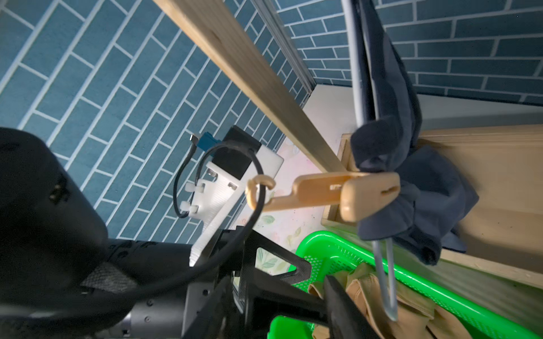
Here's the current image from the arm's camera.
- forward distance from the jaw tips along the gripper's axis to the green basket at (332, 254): 26.6cm
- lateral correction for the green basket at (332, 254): right 13.6cm
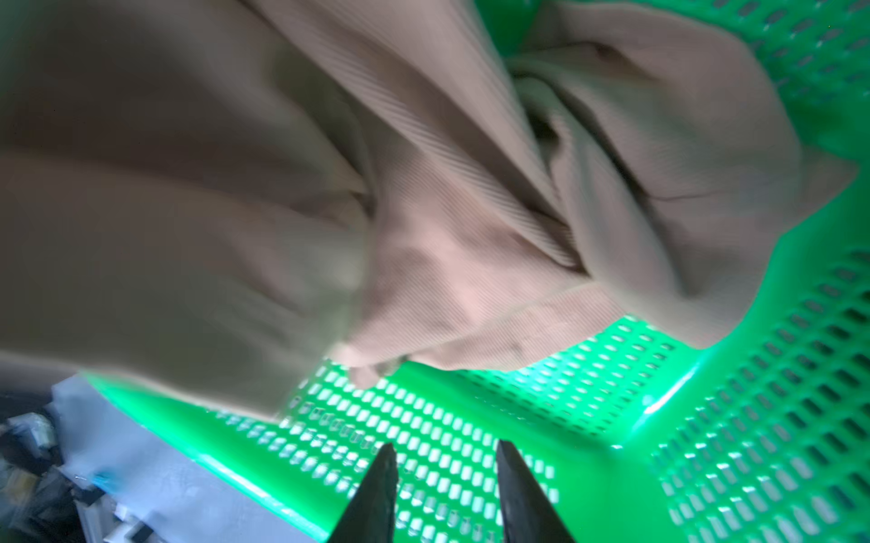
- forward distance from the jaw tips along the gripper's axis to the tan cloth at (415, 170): 7.0cm
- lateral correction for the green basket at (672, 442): right 12.6cm
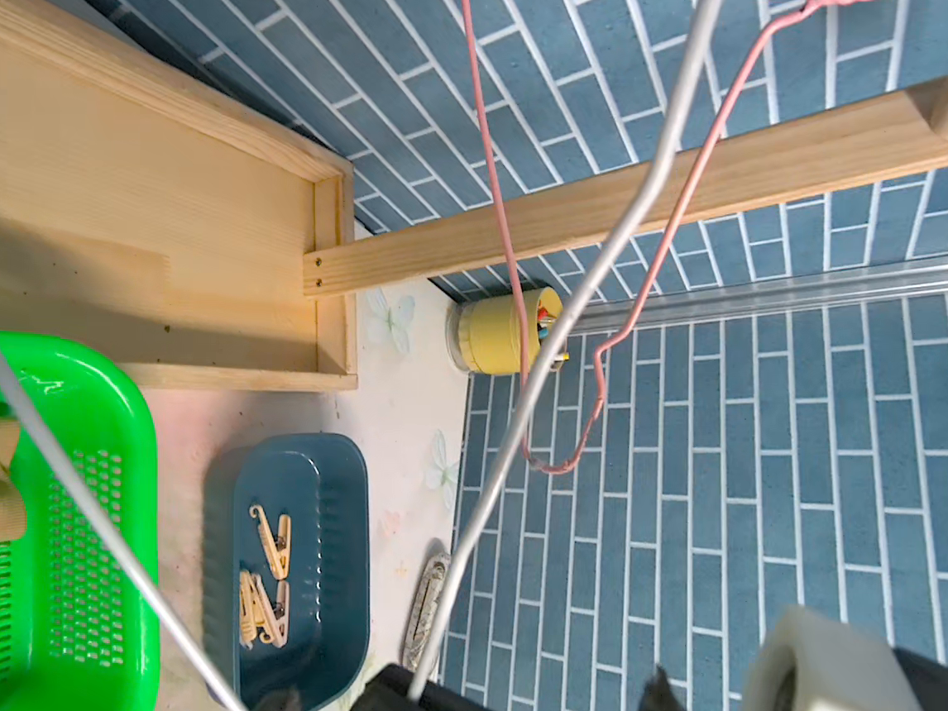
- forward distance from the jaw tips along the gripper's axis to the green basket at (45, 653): 20.1cm
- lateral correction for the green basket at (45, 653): left 29.0cm
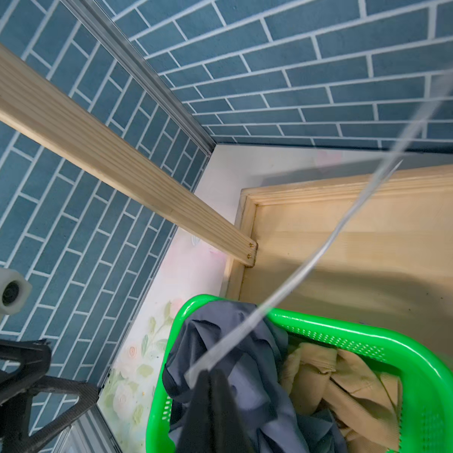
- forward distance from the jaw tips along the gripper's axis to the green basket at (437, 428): 8.5cm
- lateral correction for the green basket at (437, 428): right 22.9cm
